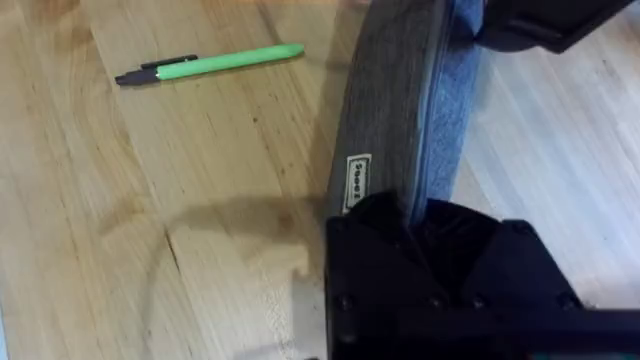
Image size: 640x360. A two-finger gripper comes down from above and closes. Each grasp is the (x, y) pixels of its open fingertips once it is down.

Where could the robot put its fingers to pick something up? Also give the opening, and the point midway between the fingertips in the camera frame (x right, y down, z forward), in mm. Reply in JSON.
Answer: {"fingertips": [[207, 48], [213, 86]], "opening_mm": 32, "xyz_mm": [-84, -92, 288]}

